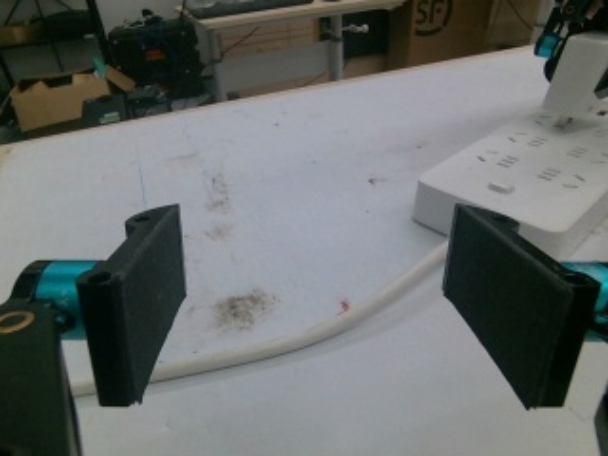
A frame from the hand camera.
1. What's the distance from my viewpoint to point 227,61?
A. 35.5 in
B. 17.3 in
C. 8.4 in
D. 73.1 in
D.
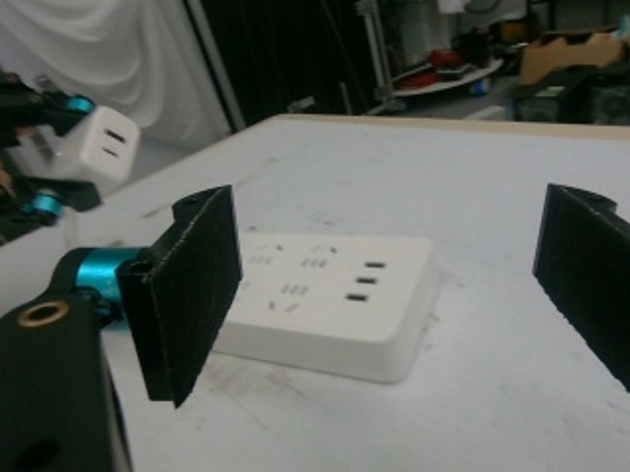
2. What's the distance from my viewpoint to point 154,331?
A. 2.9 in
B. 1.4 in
A.
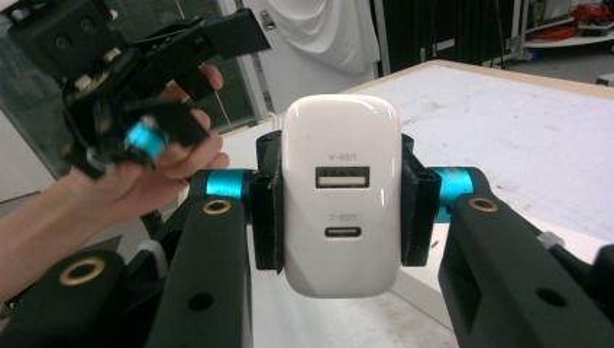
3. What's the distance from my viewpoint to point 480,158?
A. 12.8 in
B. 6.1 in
A.
